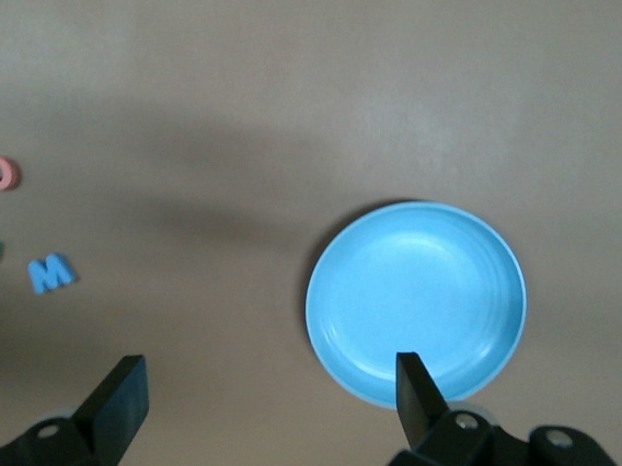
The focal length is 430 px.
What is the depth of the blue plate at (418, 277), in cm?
38.3
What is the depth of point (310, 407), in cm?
42.6
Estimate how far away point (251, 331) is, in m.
0.414
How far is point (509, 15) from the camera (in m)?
0.363
